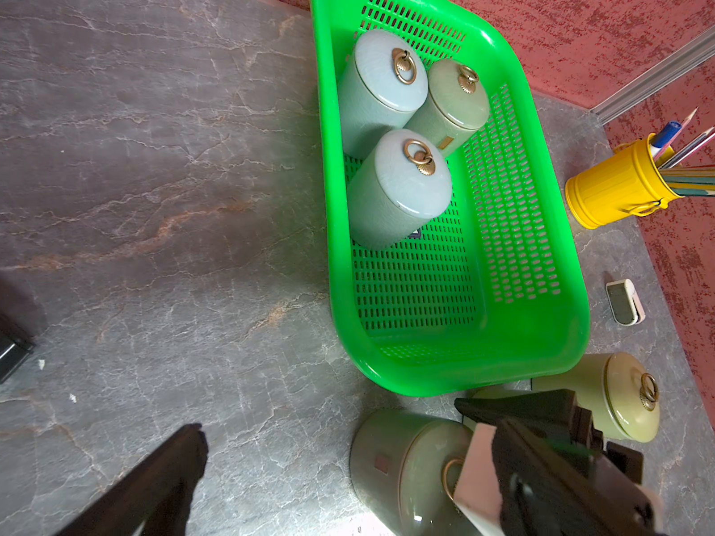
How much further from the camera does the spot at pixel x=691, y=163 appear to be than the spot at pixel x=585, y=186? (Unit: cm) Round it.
9 cm

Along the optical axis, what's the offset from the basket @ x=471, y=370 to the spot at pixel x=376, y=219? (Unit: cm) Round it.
5 cm

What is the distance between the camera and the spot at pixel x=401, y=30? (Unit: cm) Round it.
34 cm

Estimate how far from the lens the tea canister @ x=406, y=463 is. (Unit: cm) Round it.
20 cm

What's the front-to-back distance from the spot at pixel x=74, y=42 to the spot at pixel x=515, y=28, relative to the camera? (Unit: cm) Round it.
23 cm

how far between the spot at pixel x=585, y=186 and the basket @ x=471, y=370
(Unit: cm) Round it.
44 cm

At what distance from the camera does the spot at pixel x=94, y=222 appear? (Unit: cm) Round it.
23 cm

